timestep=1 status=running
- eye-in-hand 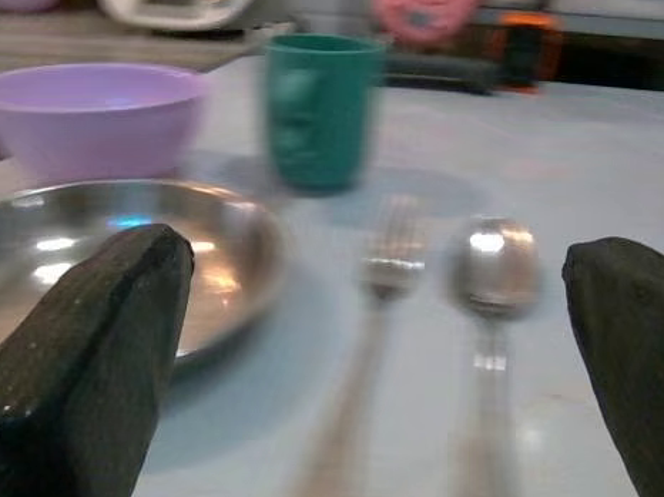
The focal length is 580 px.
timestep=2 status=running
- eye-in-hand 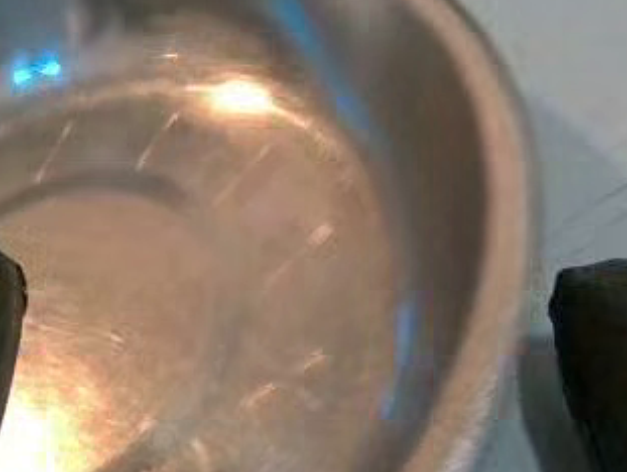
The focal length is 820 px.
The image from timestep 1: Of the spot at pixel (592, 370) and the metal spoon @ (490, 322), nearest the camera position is the spot at pixel (592, 370).
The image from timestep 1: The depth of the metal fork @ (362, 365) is 23 cm.
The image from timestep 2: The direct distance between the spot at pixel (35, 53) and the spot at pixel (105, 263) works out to 5 cm.
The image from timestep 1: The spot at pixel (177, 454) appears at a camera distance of 19 cm.
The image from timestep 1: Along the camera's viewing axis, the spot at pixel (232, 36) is 91 cm out.
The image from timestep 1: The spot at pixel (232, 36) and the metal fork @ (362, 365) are 79 cm apart.
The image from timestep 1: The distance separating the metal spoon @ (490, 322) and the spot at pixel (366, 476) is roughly 11 cm.
